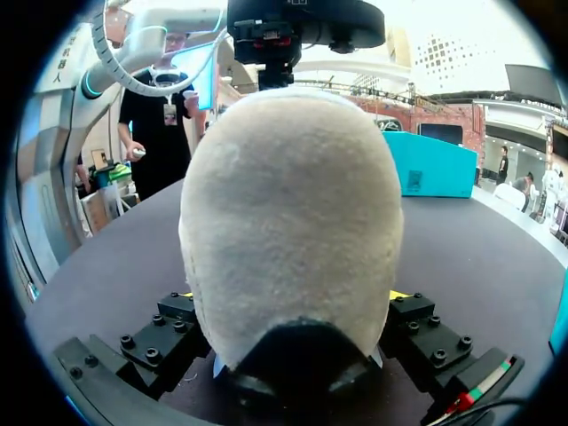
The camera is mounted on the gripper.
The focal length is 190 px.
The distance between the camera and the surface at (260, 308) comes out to 1.8 inches.
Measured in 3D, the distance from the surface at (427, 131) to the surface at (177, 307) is 247.9 inches.
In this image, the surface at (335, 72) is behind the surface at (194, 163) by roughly 133.1 inches.
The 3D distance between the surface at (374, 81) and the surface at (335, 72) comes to 45.9 inches.
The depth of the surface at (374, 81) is 144.5 inches.
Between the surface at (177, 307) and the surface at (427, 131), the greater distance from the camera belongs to the surface at (427, 131).
